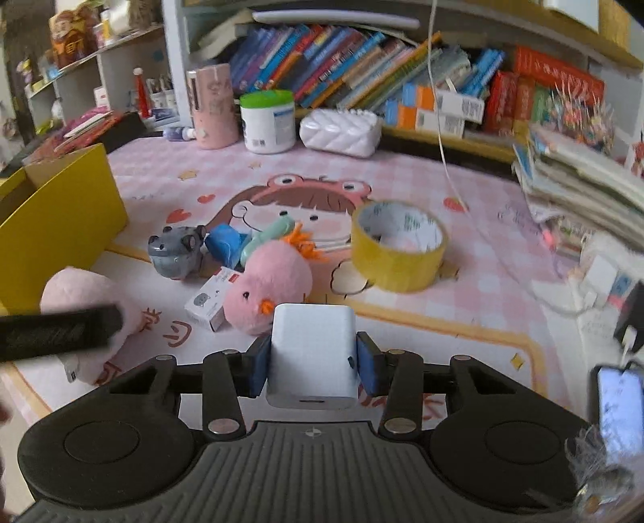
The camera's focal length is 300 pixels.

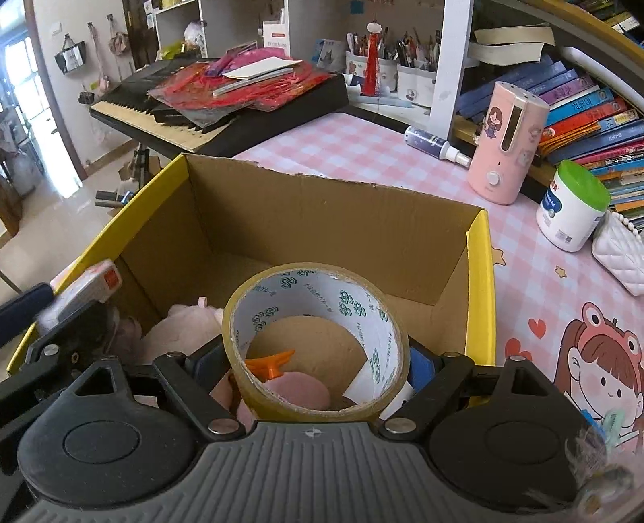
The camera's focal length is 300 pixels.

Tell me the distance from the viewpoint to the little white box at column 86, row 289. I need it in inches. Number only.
4.8
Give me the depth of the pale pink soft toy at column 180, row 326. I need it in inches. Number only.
7.1
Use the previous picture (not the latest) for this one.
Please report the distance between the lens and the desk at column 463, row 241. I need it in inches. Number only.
12.1
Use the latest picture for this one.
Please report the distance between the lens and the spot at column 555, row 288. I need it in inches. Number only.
10.7
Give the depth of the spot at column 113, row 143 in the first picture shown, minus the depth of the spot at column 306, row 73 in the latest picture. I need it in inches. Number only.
4.0
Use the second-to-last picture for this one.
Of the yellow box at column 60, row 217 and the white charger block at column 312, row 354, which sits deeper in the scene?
yellow box
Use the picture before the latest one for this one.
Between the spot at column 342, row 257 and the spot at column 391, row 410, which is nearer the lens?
spot at column 391, row 410
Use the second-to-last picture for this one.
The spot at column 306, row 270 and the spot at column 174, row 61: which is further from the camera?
spot at column 174, row 61
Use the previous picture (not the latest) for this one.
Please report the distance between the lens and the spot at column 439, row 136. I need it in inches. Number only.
18.0
